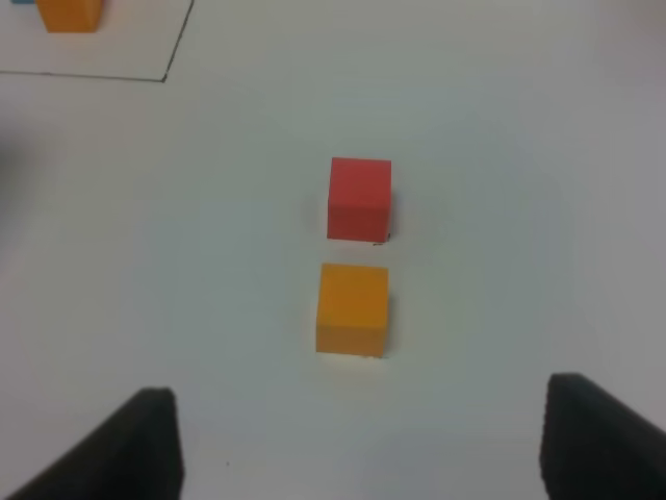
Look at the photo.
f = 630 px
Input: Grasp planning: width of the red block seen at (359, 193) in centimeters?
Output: about 4.0 centimeters
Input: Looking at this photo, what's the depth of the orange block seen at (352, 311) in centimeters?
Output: about 36.5 centimeters
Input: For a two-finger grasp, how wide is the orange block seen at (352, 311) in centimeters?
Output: about 4.0 centimeters
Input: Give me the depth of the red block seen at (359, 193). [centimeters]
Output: about 41.2 centimeters
